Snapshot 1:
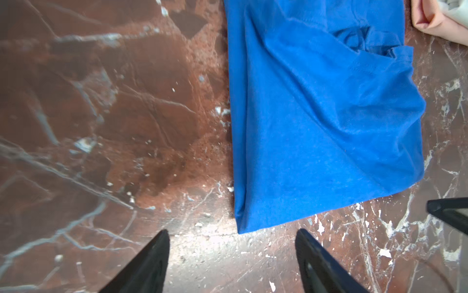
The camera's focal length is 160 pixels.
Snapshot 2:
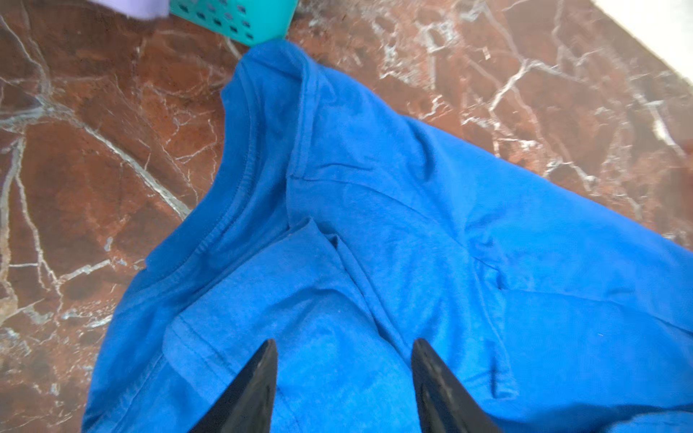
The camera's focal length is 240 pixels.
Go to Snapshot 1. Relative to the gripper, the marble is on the left.
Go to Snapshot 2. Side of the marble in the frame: right.
